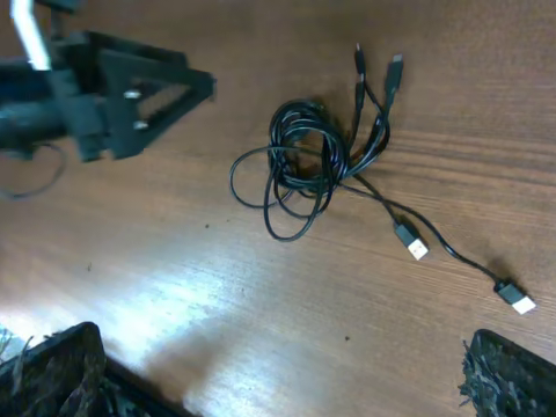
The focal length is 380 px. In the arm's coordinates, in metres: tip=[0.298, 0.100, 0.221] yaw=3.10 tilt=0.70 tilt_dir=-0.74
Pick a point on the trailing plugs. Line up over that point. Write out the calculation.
Trailing plugs: at (414, 246)
Going straight down, the gripper lands at: (451, 255)
Offset right in the picture ≈ -0.027 m
Offset up in the picture ≈ 0.006 m
Picture right, in the arm's axes = (cos(yaw), sin(yaw)) = (cos(3.10), sin(3.10)) = (-0.999, 0.042)
Picture up, in the arm's axes = (-sin(yaw), cos(yaw)) = (-0.042, -0.999)
Move = offset right · picture right + offset up · picture up = -0.027 · (-0.999, 0.042) + 0.006 · (-0.042, -0.999) = (0.027, -0.007) m
Goal = tip + move = (0.298, 0.100) + (0.027, -0.007) = (0.325, 0.093) m
Length of the move = √(0.027² + (-0.007)²) = 0.028 m
Lined up before the move (within 0.02 m)? 0.028 ≥ 0.02, so no
